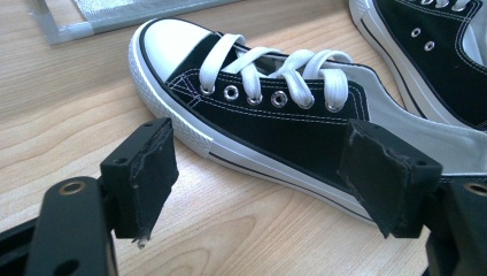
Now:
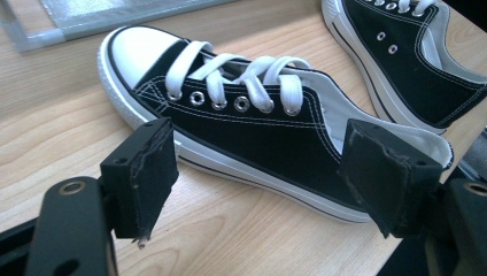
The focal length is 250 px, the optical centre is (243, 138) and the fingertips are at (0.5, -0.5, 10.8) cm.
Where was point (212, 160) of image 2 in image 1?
[244, 157]
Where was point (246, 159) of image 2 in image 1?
[280, 157]
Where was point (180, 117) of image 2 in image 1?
[213, 112]
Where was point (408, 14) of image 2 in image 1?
[447, 9]
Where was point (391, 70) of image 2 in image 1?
[426, 68]
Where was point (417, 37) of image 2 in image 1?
[458, 33]
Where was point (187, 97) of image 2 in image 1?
[221, 91]
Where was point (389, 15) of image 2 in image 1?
[426, 10]
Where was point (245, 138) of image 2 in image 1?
[281, 135]
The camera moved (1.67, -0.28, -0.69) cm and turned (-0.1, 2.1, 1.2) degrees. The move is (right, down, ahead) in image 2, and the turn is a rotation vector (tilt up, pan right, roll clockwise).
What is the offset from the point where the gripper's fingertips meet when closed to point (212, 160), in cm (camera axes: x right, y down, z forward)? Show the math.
Same point in image 1: (244, 157)
Lens distortion: small
With the camera's turn undone = (244, 157) rotated by (0.1, -2.1, -1.2) degrees = (235, 157)
Disparity in x = 235 - 212 = 23 px
Pixels from centre = 235 - 243 = -8 px
Depth = (focal length · move right - pixels from centre · move ahead) / disparity = (250 · 1.67 - (-8) · (-0.69)) / 23 = (417.5 - 5.52) / 23 = 411.98 / 23 = 17.9 cm
Right of the camera = (x - centre x) · depth / focal length = (212 - 243) · 17.9 / 250 = -2.2 cm
Down from the camera = (y - centre y) · depth / focal length = (160 - 138) · 17.9 / 250 = 1.6 cm
Offset = (right, down, depth) - fingertips = (-2.2, 1.6, 17.9) - (0.5, -0.5, 10.8) = (-2.7, 2.1, 7.1) cm
Between the fingers? no
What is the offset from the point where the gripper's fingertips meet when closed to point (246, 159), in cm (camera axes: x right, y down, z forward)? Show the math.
Same point in image 1: (280, 157)
Lens distortion: small
With the camera's turn undone = (280, 157) rotated by (0.1, -2.1, -1.2) degrees = (271, 156)
Disparity in x = 271 - 246 = 25 px
Pixels from centre = 271 - 243 = 28 px
Depth = (focal length · move right - pixels from centre · move ahead) / disparity = (250 · 1.67 - 28 · (-0.69)) / 25 = (417.5 - (-19.32)) / 25 = 436.82 / 25 = 17.5 cm
Right of the camera = (x - centre x) · depth / focal length = (246 - 243) · 17.5 / 250 = 0.2 cm
Down from the camera = (y - centre y) · depth / focal length = (159 - 138) · 17.5 / 250 = 1.5 cm
Offset = (right, down, depth) - fingertips = (0.2, 1.5, 17.5) - (0.5, -0.5, 10.8) = (-0.3, 2.0, 6.7) cm
Between the fingers? no
